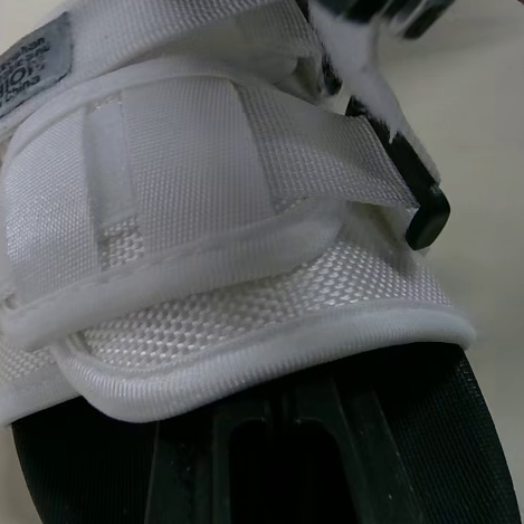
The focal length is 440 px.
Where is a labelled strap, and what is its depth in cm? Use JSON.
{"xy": [198, 171], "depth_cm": 6.4}
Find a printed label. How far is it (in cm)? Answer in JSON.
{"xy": [38, 60], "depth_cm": 8.4}
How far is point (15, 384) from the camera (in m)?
0.082
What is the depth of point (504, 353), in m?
0.092
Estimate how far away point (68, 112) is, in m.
0.075
